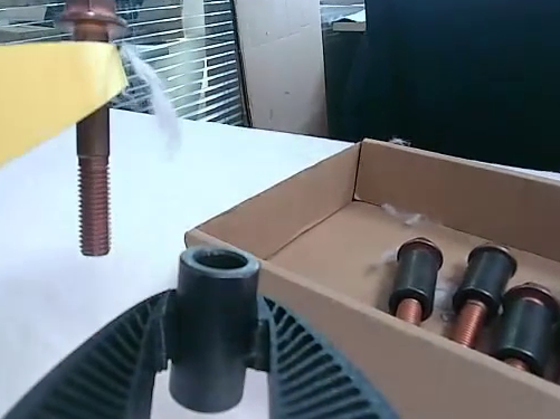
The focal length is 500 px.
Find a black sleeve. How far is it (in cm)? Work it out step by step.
Location: (215, 326)
Opposite edges: (217, 247), (217, 412)
Span in the image = 412 − 247 = 165 px
Real span ≈ 4.1 cm
Depth = focal length × real span ÷ span in the image = 500 × 4.1 ÷ 165 = 12.4 cm
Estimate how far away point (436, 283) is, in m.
0.245
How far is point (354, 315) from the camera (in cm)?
17.0
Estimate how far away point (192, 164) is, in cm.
38.8
